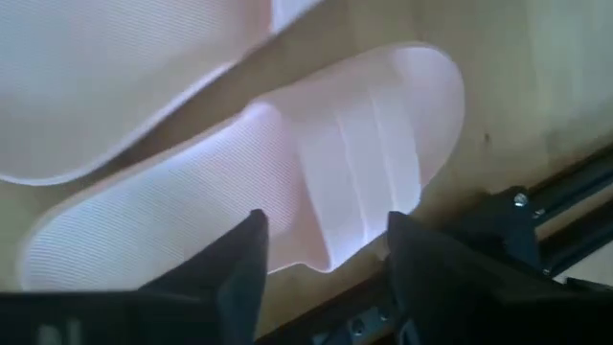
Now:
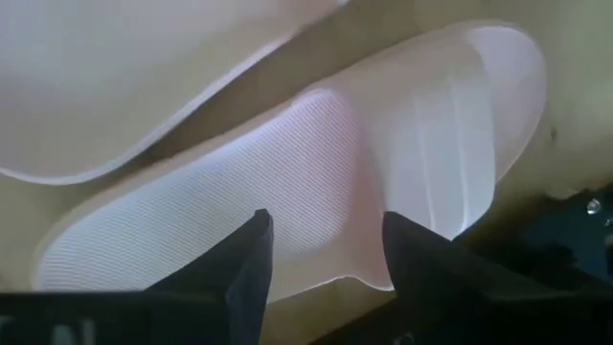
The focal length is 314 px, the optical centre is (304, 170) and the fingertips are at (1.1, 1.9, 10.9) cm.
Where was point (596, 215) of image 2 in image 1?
[524, 207]
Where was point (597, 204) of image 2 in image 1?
[523, 198]
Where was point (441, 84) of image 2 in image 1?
[361, 101]
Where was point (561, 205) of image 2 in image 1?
[493, 199]
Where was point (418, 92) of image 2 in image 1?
[341, 108]
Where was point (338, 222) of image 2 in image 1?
[287, 217]
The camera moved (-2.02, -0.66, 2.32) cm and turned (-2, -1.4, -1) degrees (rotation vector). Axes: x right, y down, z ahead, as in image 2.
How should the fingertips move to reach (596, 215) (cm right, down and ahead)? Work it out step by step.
Match in image 1: (524, 207)
Lens distortion: small
With the camera's turn undone = (524, 207) rotated by (2, 1.4, 1) degrees = (534, 200)
Disparity in x = 534 − 596 = -62 px
Pixels from centre = 534 − 304 = 230 px
Depth = (focal length × move right − pixels from centre × move ahead) / disparity = (314 × (-2.02) − 230 × 2.32) / (-62) = (-634.28 − 533.6) / (-62) = -1167.88 / (-62) = 18.8 cm
Right of the camera ≈ 17.7 cm
Down from the camera ≈ 2.7 cm
From the fingertips = (right, down, depth) − fingertips = (17.7, 2.7, 18.8) − (1.1, 1.9, 10.9) = (16.6, 0.8, 7.9) cm
Would the fingertips close on that exact spot? no
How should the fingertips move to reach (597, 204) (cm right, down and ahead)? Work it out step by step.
Match in image 1: (523, 198)
Lens distortion: small
With the camera's turn undone = (523, 198) rotated by (2, 1.4, 1) degrees = (534, 191)
Disparity in x = 534 − 597 = -63 px
Pixels from centre = 534 − 304 = 230 px
Depth = (focal length × move right − pixels from centre × move ahead) / disparity = (314 × (-2.02) − 230 × 2.32) / (-63) = (-634.28 − 533.6) / (-63) = -1167.88 / (-63) = 18.5 cm
Right of the camera ≈ 17.5 cm
Down from the camera ≈ 2.0 cm
From the fingertips = (right, down, depth) − fingertips = (17.5, 2.0, 18.5) − (1.1, 1.9, 10.9) = (16.4, 0.1, 7.6) cm
Would the fingertips close on that exact spot? no
